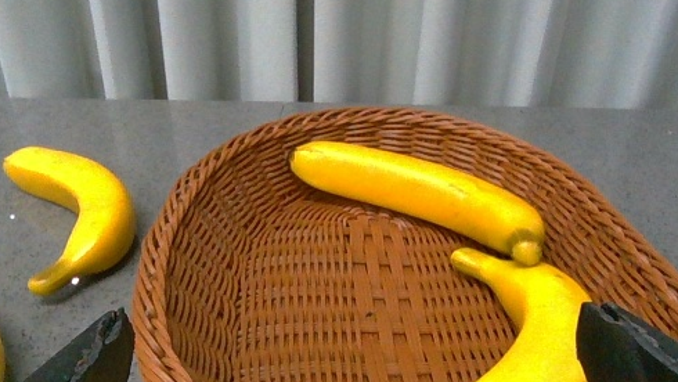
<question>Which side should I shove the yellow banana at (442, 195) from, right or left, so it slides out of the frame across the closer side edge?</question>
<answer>left</answer>
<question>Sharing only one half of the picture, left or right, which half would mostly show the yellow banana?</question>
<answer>right</answer>
